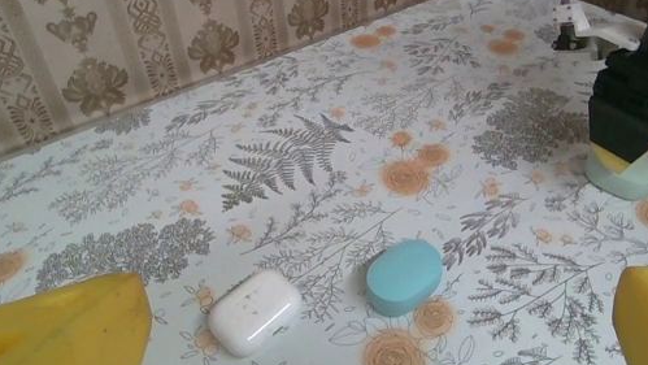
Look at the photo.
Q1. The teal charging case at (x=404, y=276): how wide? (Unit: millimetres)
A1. Roughly 61 mm

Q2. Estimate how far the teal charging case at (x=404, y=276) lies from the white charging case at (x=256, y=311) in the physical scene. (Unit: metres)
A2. Roughly 0.103 m

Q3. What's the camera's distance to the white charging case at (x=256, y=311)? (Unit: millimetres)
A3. Roughly 336 mm

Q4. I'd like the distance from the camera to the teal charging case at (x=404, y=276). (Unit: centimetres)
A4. Roughly 35.4 cm

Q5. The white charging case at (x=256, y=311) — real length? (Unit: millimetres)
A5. Roughly 58 mm

